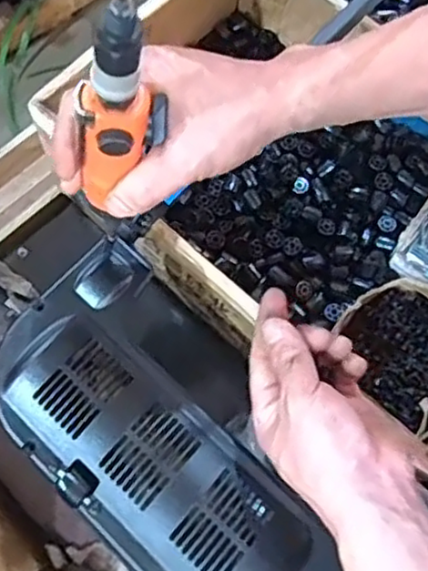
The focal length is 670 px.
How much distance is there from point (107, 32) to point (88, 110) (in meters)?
0.065

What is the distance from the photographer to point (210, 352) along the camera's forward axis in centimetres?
93.9

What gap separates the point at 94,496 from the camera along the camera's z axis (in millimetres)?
499

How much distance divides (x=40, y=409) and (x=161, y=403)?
0.090m

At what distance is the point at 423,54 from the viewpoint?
37.5 centimetres

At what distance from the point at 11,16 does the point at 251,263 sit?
1.163 m

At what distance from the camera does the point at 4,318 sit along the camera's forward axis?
1.932 ft

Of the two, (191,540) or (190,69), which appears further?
(191,540)

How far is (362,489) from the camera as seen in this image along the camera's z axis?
16.21 inches

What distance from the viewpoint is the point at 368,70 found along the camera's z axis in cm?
37.8

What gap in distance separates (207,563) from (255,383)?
12.5 cm

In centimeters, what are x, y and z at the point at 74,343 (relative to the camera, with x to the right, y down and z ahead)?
(-10.8, 4.2, 52.5)

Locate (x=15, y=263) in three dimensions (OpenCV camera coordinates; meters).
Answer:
(-0.234, -0.029, 0.795)

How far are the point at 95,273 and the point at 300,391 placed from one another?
0.208 metres

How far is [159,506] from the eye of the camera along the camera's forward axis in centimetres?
49.5

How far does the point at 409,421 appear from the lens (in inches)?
27.51

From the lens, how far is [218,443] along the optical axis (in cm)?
51.4

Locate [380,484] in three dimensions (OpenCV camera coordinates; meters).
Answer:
(0.099, 0.116, 0.416)

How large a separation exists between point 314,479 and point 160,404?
0.144 m
